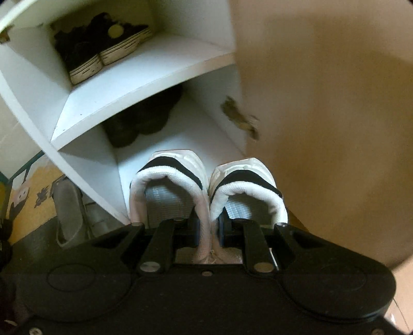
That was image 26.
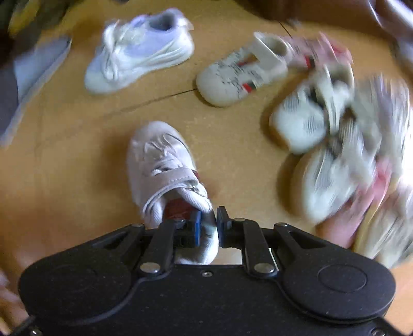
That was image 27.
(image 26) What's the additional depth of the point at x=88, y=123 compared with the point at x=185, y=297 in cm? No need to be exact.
15 cm behind.
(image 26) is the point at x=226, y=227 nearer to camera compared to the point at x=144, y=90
Yep
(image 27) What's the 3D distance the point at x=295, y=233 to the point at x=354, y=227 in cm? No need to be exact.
18 cm or so.
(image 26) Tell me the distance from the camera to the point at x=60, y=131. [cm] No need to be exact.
Its depth is about 18 cm.
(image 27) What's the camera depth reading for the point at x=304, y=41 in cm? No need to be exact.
Its depth is about 23 cm.
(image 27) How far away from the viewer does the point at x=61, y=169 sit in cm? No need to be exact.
The camera is 23 cm from the point at x=61, y=169.
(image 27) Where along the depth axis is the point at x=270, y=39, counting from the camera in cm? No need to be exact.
I'd estimate 21 cm.
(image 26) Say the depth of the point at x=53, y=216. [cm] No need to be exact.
Around 51 cm.
